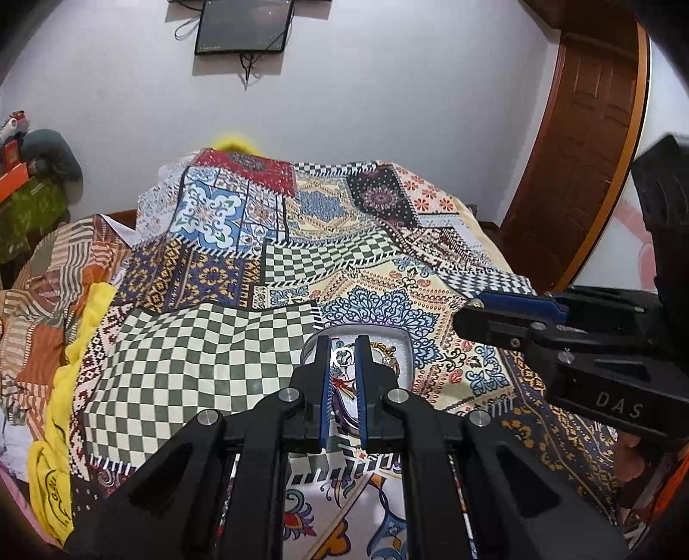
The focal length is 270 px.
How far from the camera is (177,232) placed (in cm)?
32.4

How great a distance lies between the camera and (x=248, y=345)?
0.234 m

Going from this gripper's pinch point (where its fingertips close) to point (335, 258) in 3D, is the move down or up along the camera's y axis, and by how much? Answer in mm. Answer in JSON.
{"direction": "up", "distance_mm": 64}

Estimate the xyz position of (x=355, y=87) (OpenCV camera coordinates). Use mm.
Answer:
(50, -934, 1059)

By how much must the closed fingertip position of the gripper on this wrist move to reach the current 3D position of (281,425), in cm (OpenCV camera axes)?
(-1.8, 0.9, -6.3)

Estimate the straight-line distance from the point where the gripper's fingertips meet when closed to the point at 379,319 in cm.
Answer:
15.2

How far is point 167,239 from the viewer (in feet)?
1.044

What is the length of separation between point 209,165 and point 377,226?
14.08 inches

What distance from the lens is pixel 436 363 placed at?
23.7cm

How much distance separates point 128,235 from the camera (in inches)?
22.22

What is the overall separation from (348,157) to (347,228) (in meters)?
0.985

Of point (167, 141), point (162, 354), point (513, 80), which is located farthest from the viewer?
point (513, 80)

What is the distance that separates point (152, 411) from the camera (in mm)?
157

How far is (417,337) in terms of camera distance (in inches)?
10.54

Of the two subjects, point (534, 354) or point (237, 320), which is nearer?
point (534, 354)

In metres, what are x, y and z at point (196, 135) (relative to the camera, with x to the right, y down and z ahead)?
(-0.699, -0.670, 0.968)

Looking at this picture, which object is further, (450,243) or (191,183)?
(450,243)

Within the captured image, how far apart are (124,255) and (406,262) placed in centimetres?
73.6

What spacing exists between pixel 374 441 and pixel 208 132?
4.402 feet

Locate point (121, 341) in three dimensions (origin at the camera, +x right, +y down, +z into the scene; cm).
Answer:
(-23.7, 6.8, 19.9)

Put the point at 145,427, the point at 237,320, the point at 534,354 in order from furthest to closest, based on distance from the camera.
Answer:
the point at 237,320 → the point at 145,427 → the point at 534,354

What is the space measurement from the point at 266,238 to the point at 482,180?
1.849 m

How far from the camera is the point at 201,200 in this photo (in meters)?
0.383

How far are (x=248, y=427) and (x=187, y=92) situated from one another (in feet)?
4.387

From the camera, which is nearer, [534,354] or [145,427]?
[534,354]

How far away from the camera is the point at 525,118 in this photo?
4.563 feet

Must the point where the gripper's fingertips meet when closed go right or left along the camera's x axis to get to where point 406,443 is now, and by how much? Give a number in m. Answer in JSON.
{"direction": "right", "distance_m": 0.017}
